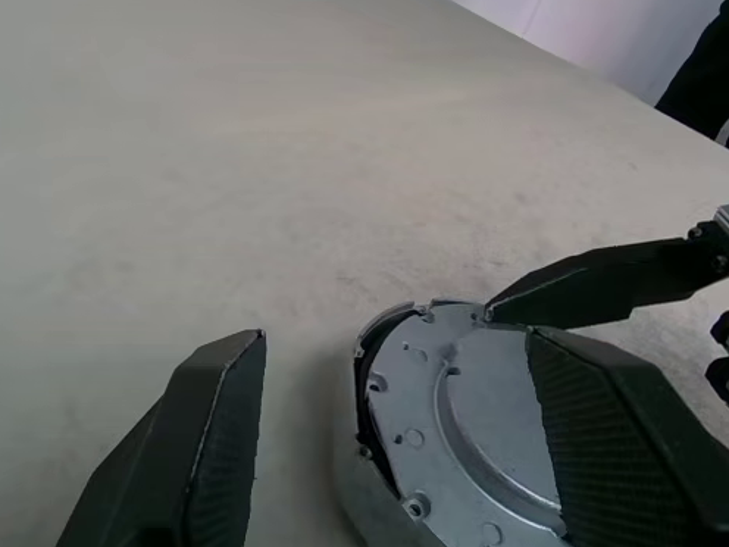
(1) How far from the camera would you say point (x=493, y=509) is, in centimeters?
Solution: It's about 14.2cm away.
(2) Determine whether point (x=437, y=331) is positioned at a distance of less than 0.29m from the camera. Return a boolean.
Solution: true
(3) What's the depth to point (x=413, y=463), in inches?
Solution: 5.7in, roughly.
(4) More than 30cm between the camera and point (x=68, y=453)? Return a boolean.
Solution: false
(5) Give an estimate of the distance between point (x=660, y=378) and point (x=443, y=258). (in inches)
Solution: About 8.0in apart.
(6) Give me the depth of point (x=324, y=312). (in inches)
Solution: Point (x=324, y=312) sits about 8.9in away.
